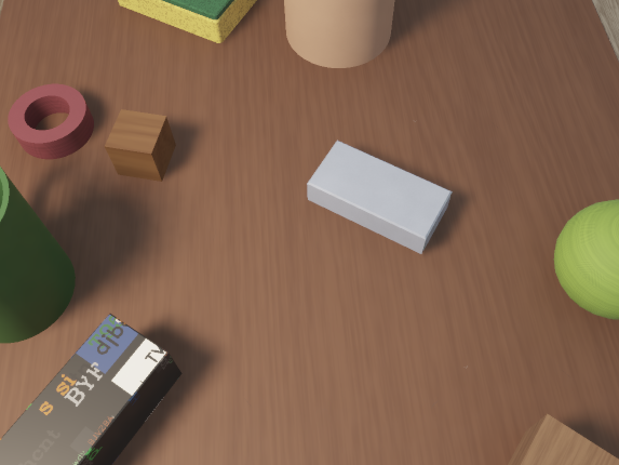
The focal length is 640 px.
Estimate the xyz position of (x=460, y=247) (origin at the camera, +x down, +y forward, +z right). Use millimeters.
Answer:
(10, 421, 100)

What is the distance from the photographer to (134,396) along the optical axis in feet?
1.11

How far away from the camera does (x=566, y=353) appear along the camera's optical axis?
0.38 meters

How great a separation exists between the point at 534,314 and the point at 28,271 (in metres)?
0.30

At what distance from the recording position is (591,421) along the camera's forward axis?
1.193 feet

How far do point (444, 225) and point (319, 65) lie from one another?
169mm

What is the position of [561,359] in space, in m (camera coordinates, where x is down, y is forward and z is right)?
(0.077, 0.382, 0.152)

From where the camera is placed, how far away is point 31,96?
468mm

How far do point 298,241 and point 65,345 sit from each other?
158 millimetres

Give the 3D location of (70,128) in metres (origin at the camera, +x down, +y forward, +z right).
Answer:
(-0.073, 0.452, -0.168)

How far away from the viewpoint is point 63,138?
450 mm

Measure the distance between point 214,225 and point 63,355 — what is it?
12.4cm

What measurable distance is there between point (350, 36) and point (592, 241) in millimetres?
231

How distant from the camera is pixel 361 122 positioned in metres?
0.47

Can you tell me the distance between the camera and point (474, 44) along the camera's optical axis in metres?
0.51

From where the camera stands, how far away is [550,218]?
43.0cm

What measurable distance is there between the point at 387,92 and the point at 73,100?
232mm

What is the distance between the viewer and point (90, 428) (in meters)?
0.33
